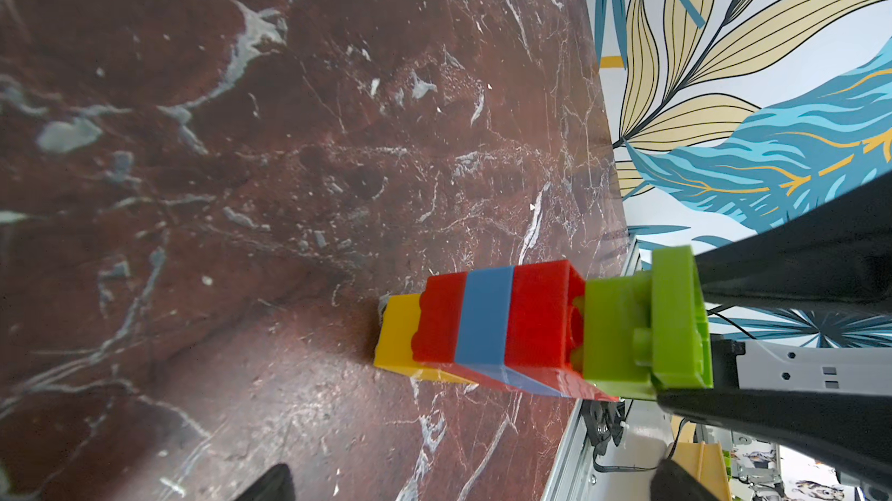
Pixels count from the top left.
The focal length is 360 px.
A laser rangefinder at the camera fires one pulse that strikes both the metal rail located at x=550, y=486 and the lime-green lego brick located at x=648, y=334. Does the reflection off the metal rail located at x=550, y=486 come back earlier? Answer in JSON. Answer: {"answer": "no"}
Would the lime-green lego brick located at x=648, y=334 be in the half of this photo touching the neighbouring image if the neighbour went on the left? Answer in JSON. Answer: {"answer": "no"}
